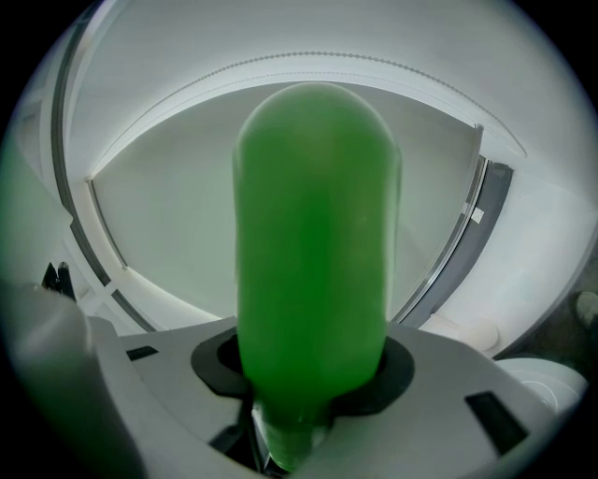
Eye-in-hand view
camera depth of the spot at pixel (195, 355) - 4.1cm
